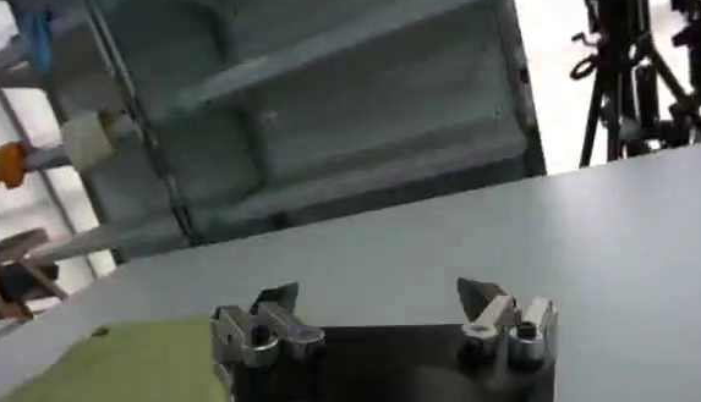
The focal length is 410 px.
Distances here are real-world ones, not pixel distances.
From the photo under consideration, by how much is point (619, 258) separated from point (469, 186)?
104.9 centimetres

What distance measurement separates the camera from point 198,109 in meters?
1.292

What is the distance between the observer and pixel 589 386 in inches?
7.46

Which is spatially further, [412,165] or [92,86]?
[92,86]

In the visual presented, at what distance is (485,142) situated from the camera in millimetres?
1005

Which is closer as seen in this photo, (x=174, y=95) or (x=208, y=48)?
(x=174, y=95)

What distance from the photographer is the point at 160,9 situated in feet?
4.054

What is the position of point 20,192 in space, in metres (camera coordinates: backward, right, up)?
(-2.387, -1.882, 0.048)

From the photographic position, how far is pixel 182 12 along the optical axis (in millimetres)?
1320

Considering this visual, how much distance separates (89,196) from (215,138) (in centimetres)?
93.8

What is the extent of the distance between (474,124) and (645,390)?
1.145 meters

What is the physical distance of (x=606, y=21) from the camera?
2.983ft

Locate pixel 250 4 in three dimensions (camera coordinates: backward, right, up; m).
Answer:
(-1.406, -0.342, 0.672)

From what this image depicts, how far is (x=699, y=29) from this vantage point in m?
0.826

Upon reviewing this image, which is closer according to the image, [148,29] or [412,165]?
[412,165]

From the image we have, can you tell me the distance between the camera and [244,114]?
1484 mm

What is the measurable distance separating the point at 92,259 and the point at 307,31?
191.6cm
